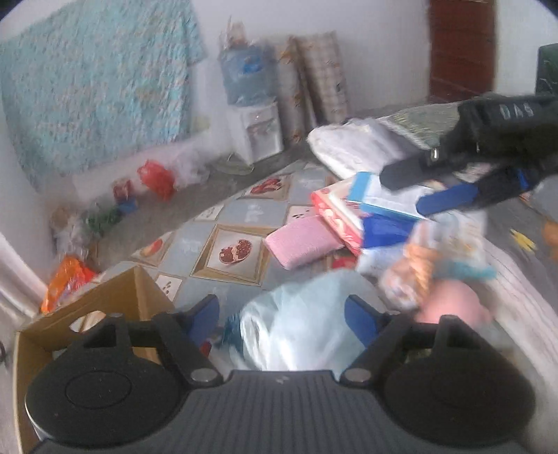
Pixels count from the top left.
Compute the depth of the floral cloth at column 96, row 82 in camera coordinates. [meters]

1.065 m, roughly.

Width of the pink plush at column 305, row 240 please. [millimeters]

roughly 101 mm

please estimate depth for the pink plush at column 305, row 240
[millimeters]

413 mm from the camera.

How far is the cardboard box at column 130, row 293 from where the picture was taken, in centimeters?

Maybe 30.7 cm.

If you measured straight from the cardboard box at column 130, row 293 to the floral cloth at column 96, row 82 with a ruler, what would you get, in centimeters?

Straight line: 155.7 cm.

